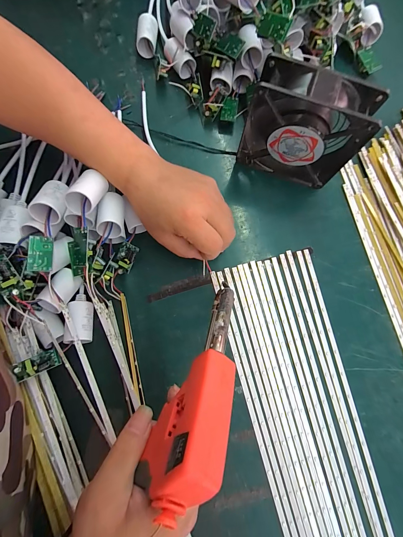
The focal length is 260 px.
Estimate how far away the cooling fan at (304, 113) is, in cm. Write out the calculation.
Edges: (255, 85), (381, 128)
True span ≈ 14.9 cm
Apparent span = √((381 - 255)² + (128 - 85)²) = 133 px
Depth = focal length · true span / apparent span = 260 · 14.9 / 133 = 29.1 cm
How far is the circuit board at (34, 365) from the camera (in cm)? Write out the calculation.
Edges: (12, 373), (58, 354)
True span ≈ 4.9 cm
Apparent span = √((58 - 12)² + (373 - 354)²) = 50 px
Depth = focal length · true span / apparent span = 260 · 4.9 / 50 = 25.5 cm
